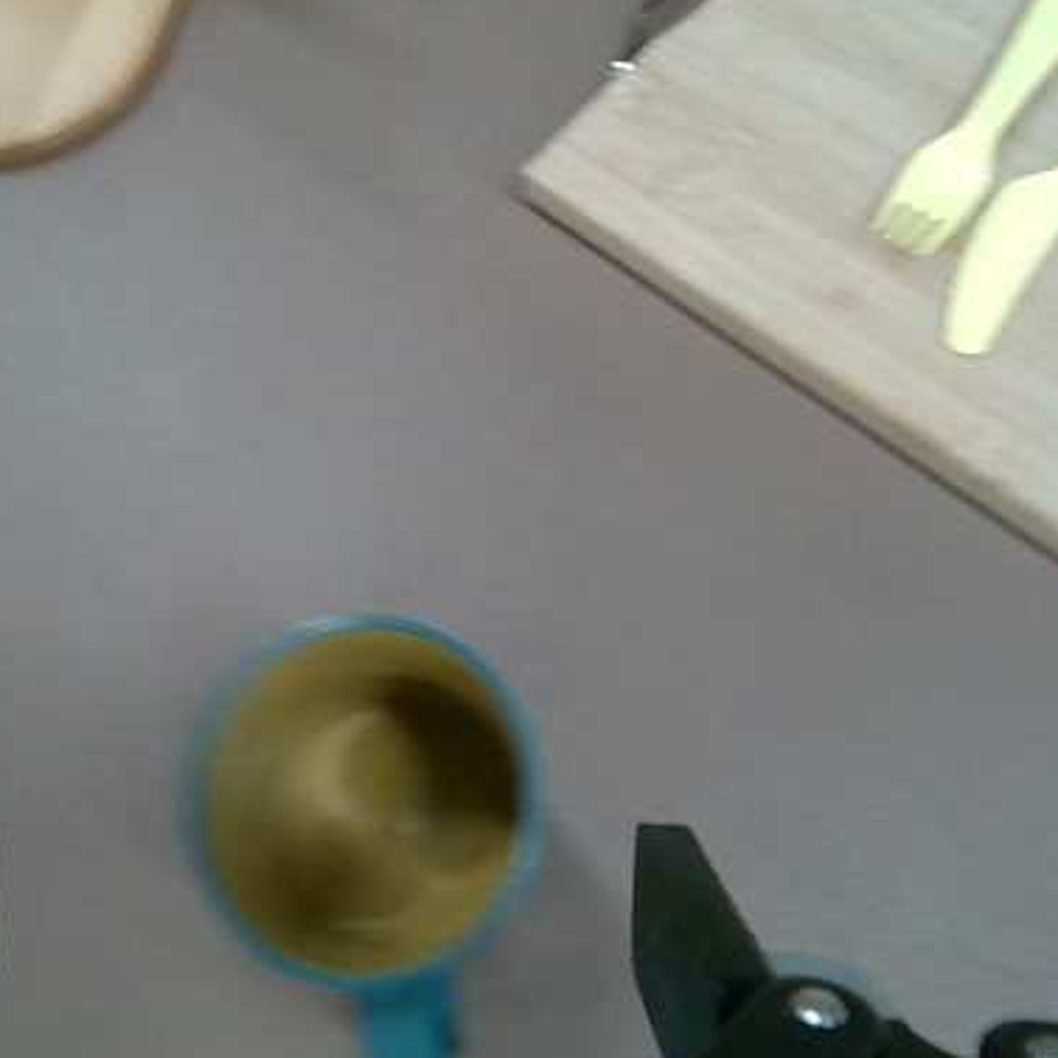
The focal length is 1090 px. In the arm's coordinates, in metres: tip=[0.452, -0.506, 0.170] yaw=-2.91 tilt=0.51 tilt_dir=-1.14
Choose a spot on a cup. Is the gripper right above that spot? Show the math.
Cup: pixel (363, 770)
Where the gripper would land: (418, 915)
Error right in the image ≈ -0.016 m
Error up in the image ≈ 0.043 m
Image right, in the arm's axes = (cos(yaw), sin(yaw)) = (cos(-2.91), sin(-2.91)) = (-0.973, -0.230)
Image up, in the arm's axes = (-sin(yaw), cos(yaw)) = (0.230, -0.973)
Move = error right × image right + error up × image up = -0.016 × (-0.973, -0.230) + 0.043 × (0.230, -0.973) = (0.025, -0.038) m
New position = tip + move = (0.452, -0.506) + (0.025, -0.038) = (0.477, -0.544) m
Length of the move = √(0.025² + (-0.038)²) = 0.045 m
Lined up (within 0.02 m)? 0.045 ≥ 0.02, so no
